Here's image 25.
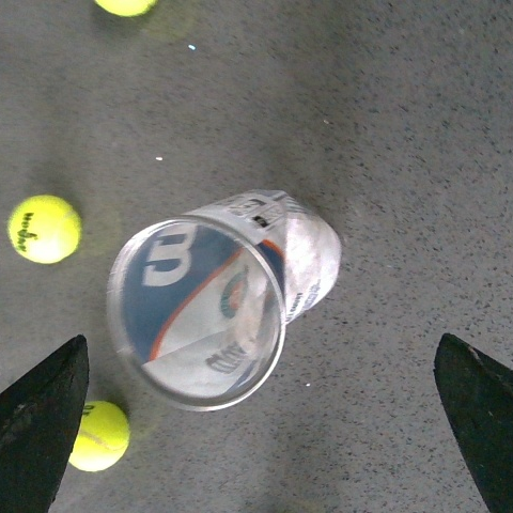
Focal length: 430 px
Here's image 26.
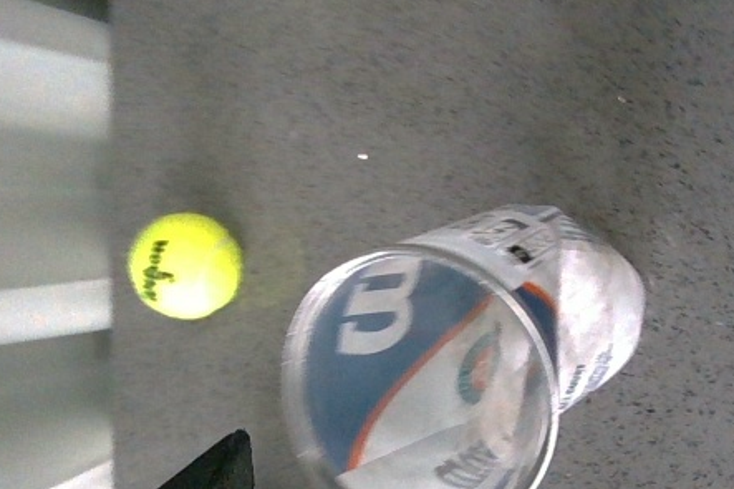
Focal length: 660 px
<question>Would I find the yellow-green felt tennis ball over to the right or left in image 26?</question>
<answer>left</answer>
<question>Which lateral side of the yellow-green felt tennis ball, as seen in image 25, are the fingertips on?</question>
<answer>right</answer>
